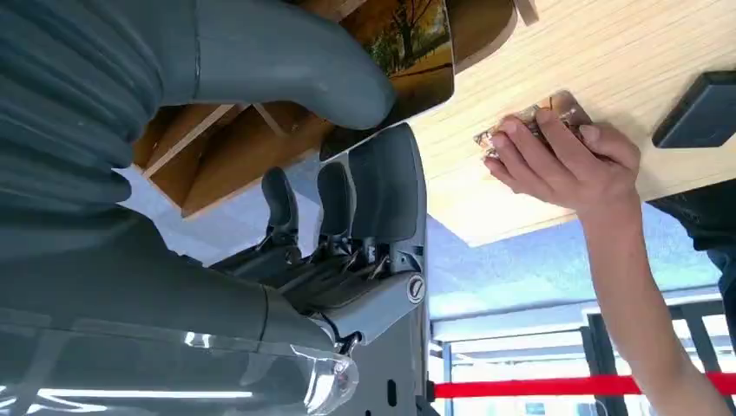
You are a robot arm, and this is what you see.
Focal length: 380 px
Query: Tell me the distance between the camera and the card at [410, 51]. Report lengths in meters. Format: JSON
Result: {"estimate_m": 0.11}
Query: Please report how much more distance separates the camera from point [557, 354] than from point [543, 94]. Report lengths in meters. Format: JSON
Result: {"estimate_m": 2.98}
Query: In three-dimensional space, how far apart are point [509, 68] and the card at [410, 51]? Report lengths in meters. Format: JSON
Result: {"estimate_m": 0.18}
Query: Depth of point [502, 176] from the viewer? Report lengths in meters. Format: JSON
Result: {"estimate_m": 0.35}
